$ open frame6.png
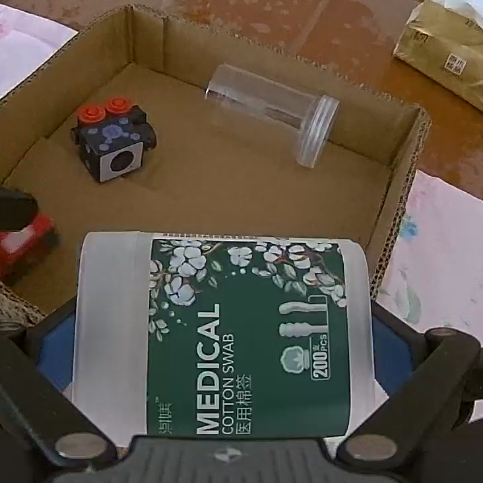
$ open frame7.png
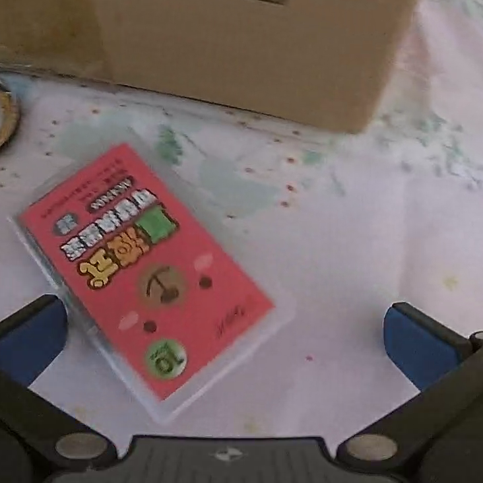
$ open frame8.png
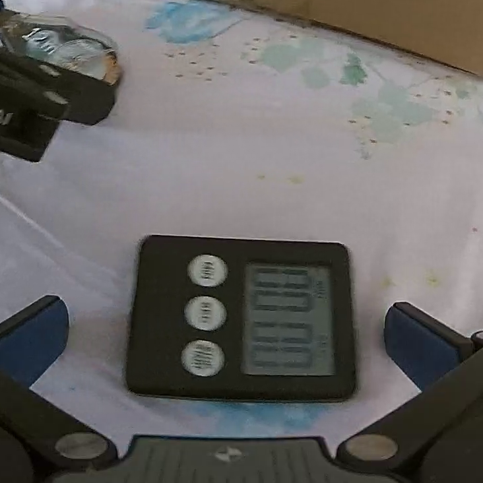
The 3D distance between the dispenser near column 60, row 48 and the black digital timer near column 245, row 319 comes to 13.5 cm.
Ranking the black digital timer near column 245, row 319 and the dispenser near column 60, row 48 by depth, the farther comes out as the dispenser.
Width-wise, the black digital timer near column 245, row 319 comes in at 6.8 cm.
